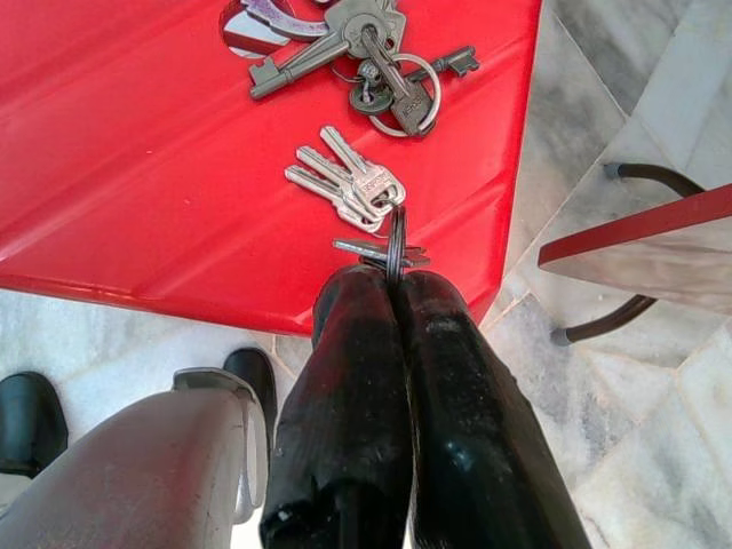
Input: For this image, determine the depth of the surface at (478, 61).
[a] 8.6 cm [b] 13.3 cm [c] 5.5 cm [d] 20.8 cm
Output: [d] 20.8 cm
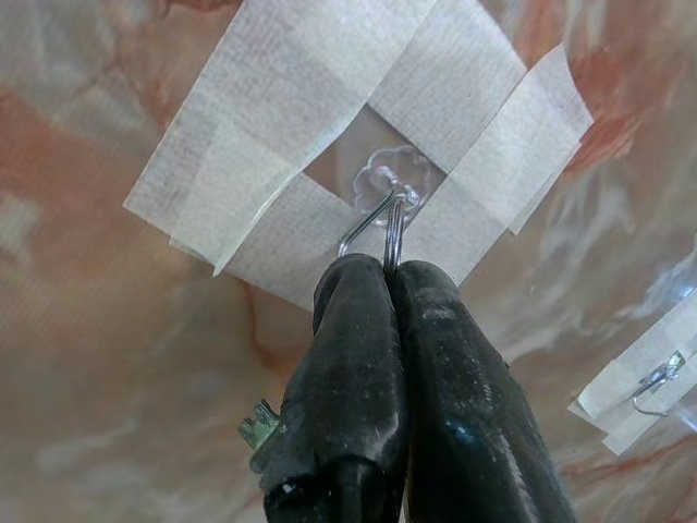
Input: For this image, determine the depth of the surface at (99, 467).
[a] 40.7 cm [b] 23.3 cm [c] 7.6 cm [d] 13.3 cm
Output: [d] 13.3 cm
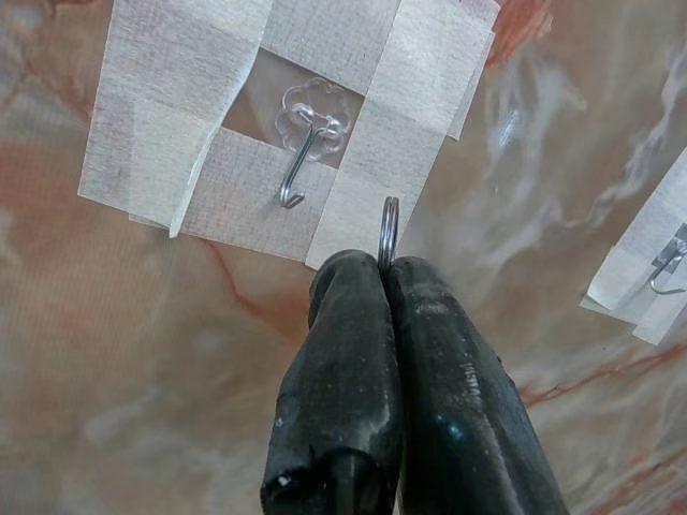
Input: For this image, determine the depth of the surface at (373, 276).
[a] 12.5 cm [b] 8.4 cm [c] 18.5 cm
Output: [b] 8.4 cm
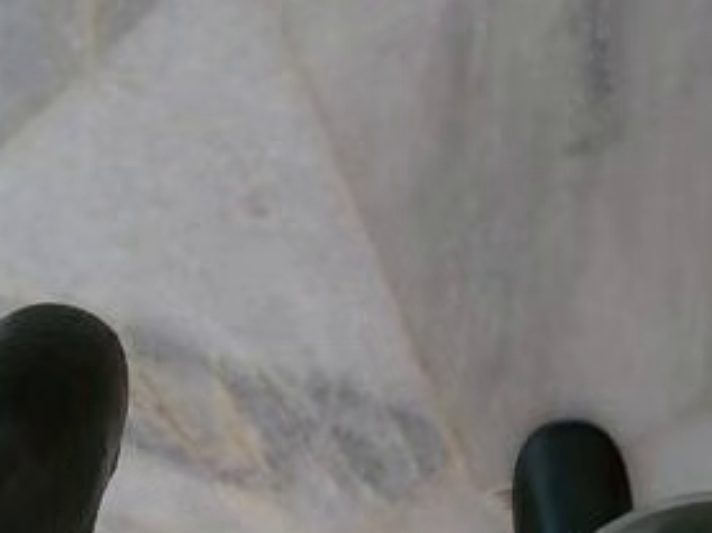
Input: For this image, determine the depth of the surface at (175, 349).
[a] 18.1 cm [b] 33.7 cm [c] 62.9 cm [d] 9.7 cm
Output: [c] 62.9 cm
